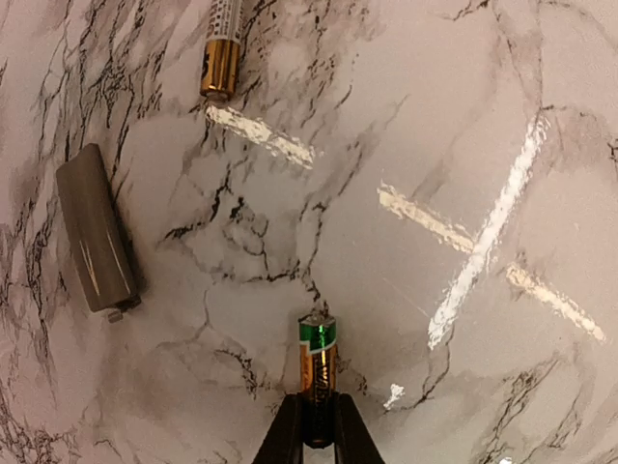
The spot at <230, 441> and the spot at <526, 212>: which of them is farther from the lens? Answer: the spot at <230, 441>
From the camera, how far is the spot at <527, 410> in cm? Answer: 9.4 cm
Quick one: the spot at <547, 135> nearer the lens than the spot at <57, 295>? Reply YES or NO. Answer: YES
